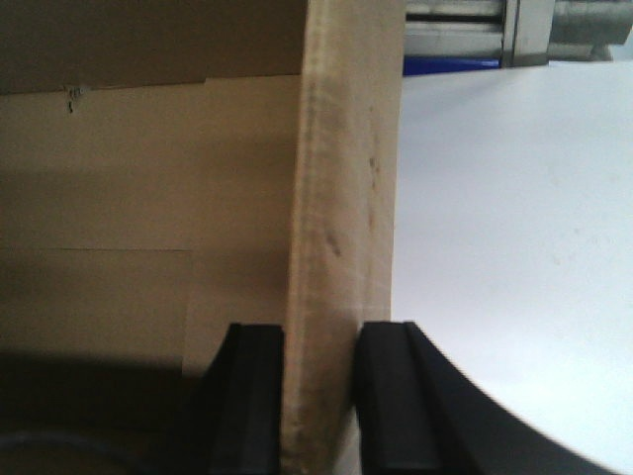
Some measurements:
Camera-to-spot at pixel 515,295 range in inches? 20.1 inches
Camera-to-spot at pixel 587,295 range in inches? 19.5 inches
Camera-to-spot at pixel 332,321 range in inches? 3.6 inches
Camera-to-spot at pixel 481,459 range in inches? 2.4 inches
Camera-to-spot at pixel 146,66 range in inches? 13.6 inches
Camera-to-spot at pixel 102,104 range in inches? 15.4 inches
What's the depth of the spot at pixel 60,71 in this frame in inches? 14.4 inches
